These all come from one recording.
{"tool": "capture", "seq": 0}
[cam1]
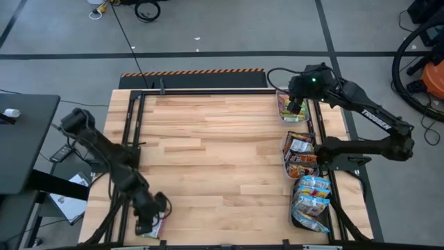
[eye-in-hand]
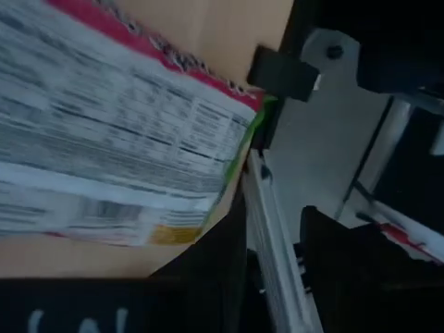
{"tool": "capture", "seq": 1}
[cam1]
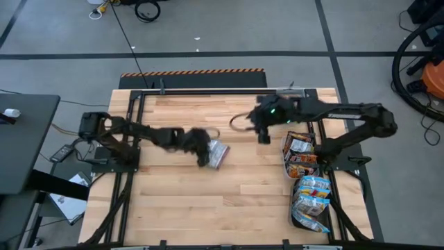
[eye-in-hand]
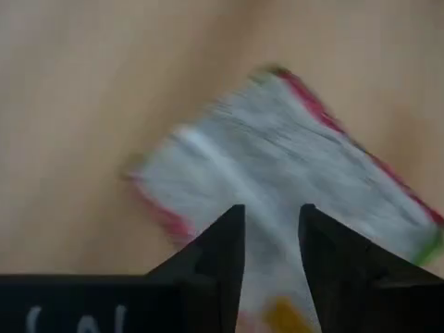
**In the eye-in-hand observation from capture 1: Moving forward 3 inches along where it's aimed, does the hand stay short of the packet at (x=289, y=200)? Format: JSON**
{"answer": false}

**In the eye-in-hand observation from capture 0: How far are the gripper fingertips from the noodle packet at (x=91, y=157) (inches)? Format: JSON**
{"answer_in": 3.6}

